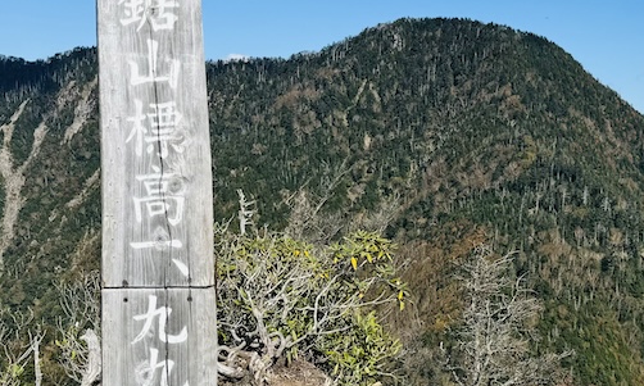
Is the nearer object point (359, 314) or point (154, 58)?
point (154, 58)

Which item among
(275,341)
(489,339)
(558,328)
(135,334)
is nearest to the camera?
(135,334)

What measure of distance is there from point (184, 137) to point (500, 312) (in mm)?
24562

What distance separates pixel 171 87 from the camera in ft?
10.5

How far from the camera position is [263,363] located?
11.3 meters

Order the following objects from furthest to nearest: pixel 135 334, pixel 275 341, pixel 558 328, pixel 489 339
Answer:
pixel 558 328, pixel 489 339, pixel 275 341, pixel 135 334

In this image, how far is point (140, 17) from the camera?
126 inches

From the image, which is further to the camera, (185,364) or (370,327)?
(370,327)

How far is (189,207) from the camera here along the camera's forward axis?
3.23 metres

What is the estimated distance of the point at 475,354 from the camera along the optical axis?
851 inches

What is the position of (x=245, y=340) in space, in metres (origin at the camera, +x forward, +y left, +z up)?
(12.15, 1.16, -2.35)

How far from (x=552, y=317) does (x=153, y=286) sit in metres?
74.8

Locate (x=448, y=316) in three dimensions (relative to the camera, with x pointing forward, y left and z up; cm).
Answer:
(7612, -1302, -1266)

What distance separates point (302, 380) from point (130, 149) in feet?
31.1

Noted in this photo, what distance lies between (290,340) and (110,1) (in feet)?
30.7

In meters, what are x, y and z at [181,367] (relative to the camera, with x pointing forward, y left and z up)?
(3.22, 0.57, -0.73)

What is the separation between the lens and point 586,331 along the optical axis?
239 feet

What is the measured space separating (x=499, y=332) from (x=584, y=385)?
40256 millimetres

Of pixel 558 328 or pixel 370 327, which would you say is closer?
pixel 370 327

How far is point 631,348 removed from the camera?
7503 cm

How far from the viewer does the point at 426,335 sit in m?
73.4

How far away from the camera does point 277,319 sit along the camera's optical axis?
40.2 ft

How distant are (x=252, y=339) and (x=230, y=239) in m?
2.28
